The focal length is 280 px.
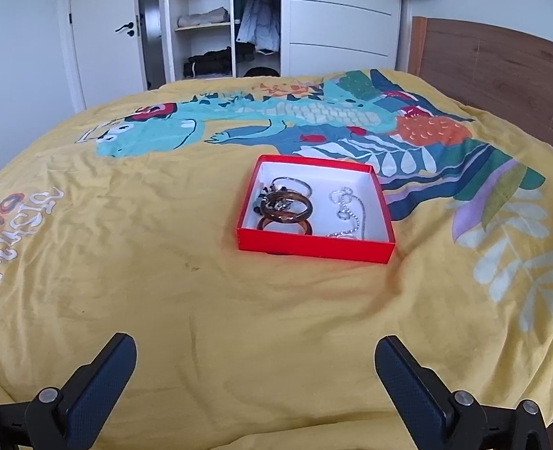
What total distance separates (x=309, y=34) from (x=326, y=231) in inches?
59.92

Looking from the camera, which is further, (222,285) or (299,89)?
(299,89)

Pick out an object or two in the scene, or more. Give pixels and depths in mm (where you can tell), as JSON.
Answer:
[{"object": "silver chain", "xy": [350, 213]}, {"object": "shallow red box", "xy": [316, 248], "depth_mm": 349}, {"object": "wooden headboard", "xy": [523, 81]}, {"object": "thin silver bangle", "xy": [293, 182]}, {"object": "yellow dinosaur-print bedcover", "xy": [204, 309], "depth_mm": 285}, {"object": "open wardrobe", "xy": [231, 13]}]

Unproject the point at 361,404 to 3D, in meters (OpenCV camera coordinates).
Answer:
(0.080, 0.158, 0.209)

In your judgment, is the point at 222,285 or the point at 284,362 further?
the point at 222,285

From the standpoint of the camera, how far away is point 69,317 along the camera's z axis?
25.3 centimetres

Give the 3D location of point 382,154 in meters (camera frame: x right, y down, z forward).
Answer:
(0.240, -0.164, 0.596)

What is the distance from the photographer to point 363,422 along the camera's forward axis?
0.195 meters

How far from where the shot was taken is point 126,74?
166.8cm

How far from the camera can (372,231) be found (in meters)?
0.397

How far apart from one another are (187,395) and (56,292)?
23.2cm

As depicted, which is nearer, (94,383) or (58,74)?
(94,383)

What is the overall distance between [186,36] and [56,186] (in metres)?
1.639

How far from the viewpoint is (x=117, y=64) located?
5.336 feet

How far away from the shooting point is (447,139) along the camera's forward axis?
0.586 m

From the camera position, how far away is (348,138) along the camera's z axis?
0.660 m

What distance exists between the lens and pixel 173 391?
213 millimetres

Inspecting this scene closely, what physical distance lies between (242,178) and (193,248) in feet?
0.602
